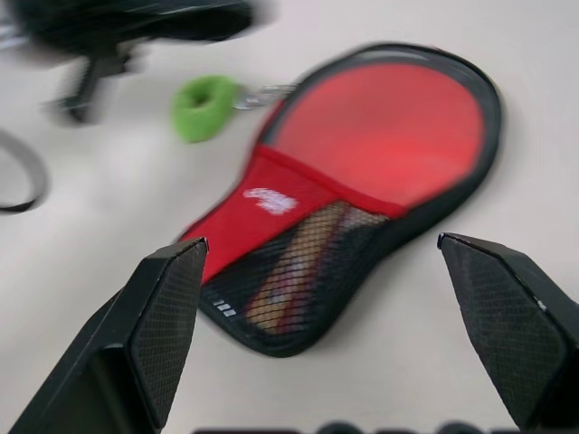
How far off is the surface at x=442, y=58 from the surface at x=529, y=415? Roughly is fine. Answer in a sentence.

distance from the surface at x=529, y=415 to the surface at x=442, y=58 is roughly 29 cm

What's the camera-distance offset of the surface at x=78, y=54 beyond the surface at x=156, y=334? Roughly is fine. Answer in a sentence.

With the surface at x=156, y=334 set to zero depth, the surface at x=78, y=54 sits at 12 cm.

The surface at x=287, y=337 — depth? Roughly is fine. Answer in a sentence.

The estimated depth of the surface at x=287, y=337 from the camera is 21 cm.

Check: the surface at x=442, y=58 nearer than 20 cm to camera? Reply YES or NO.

NO

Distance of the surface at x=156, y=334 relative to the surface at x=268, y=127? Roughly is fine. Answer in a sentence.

Measured in 3D, the distance from the surface at x=268, y=127 to the surface at x=156, y=334 is 25 cm.

